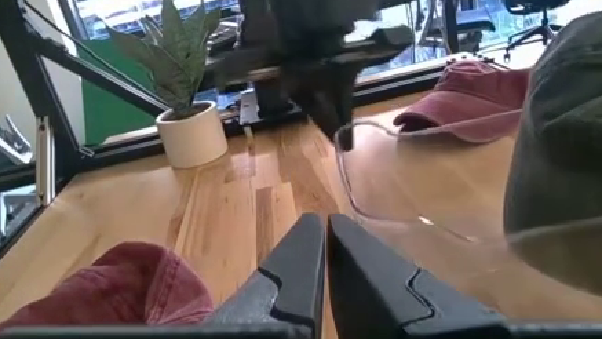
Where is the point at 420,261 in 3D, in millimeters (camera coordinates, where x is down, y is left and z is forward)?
(76, -99, 374)

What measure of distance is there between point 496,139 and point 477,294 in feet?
0.887

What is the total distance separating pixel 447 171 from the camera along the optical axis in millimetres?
499

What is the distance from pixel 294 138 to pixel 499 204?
34.6cm

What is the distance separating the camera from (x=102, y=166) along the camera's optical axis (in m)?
0.775

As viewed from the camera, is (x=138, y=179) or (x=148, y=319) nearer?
(x=148, y=319)

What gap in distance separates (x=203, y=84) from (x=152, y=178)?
16.6cm

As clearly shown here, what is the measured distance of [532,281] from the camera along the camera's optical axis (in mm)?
331

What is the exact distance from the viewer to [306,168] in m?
0.586

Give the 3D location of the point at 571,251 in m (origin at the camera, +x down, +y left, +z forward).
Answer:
(0.055, -0.181, 0.304)

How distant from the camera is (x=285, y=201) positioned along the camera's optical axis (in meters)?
0.516

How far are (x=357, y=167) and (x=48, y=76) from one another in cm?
53.1

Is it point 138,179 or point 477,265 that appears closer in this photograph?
point 477,265

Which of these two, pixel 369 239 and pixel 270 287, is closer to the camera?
pixel 270 287

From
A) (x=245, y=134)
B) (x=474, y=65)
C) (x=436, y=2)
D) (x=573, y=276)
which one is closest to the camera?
(x=573, y=276)

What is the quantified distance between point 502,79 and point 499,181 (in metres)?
0.177

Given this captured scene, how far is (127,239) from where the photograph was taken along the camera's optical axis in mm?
515

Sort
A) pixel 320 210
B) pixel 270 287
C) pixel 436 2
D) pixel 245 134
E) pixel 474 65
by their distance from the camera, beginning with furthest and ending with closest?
pixel 436 2, pixel 245 134, pixel 474 65, pixel 320 210, pixel 270 287

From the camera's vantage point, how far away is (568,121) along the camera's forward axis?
0.294 metres

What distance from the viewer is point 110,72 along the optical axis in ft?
2.412

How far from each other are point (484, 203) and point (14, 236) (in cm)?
59.0

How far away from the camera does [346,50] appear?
1.260ft

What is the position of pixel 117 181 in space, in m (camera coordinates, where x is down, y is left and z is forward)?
(0.019, 0.291, 0.697)
